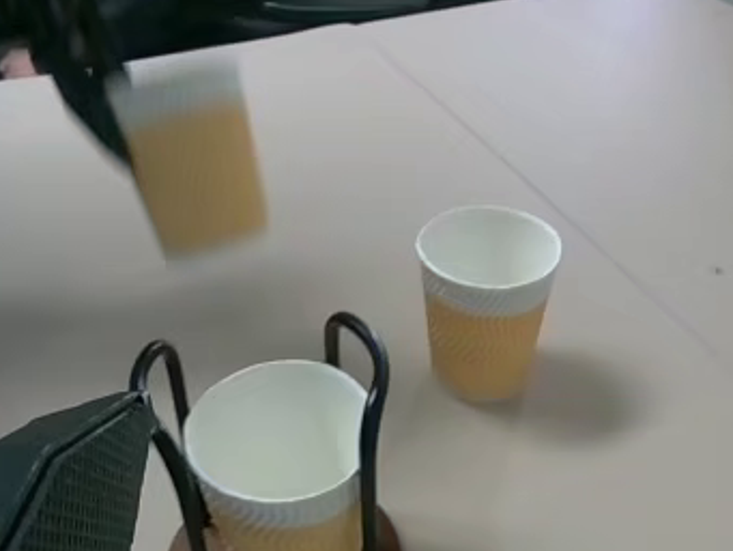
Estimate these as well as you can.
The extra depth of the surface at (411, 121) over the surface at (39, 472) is 64 cm.
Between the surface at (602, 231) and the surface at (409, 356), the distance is 19 cm.
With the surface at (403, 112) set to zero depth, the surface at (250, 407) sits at -40 cm.
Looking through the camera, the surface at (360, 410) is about 31 cm away.
